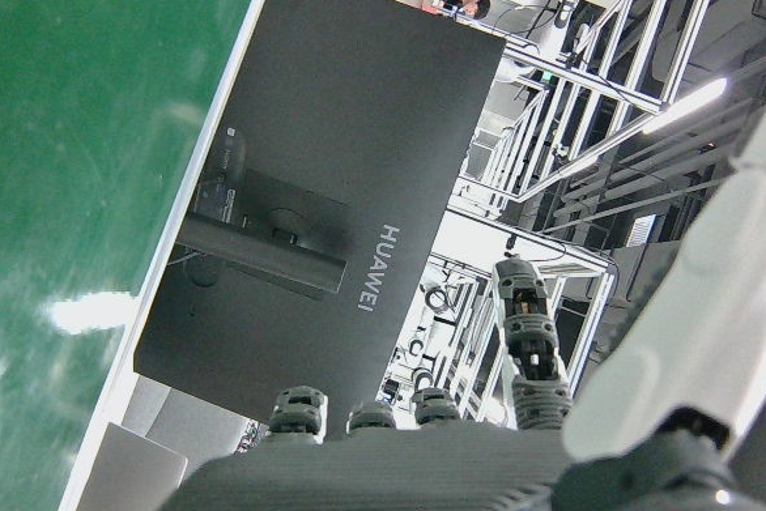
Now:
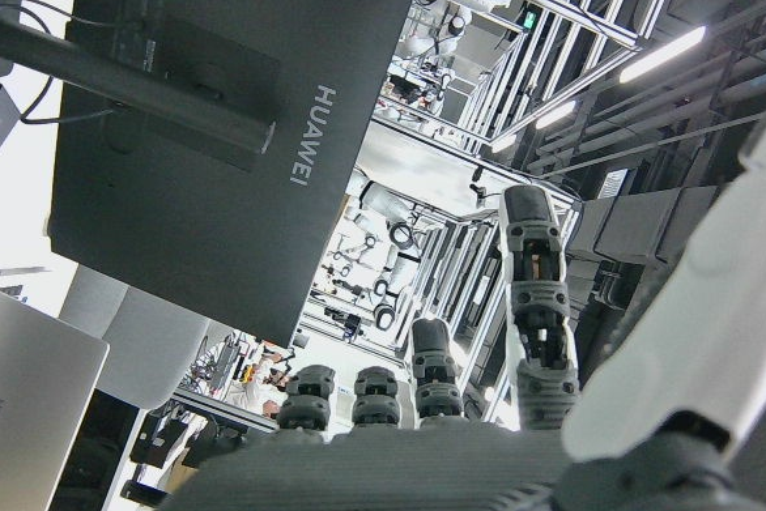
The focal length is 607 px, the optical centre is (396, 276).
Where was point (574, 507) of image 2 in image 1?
on the gripper
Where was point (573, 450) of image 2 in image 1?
on the gripper
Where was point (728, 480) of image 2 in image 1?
on the gripper
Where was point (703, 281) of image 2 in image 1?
on the gripper
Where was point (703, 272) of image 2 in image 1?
on the gripper
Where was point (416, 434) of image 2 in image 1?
on the gripper
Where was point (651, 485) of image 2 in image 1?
on the gripper
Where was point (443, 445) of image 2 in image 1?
on the gripper
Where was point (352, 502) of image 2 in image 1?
on the gripper
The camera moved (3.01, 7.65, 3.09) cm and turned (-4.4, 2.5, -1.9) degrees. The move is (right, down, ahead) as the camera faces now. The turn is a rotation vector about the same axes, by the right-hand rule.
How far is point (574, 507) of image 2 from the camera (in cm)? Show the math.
In image 1: it moves with the camera, so can't triangulate
Depth ≈ 7.4 cm
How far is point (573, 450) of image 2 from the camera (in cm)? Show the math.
In image 1: it moves with the camera, so can't triangulate
Depth ≈ 8.0 cm
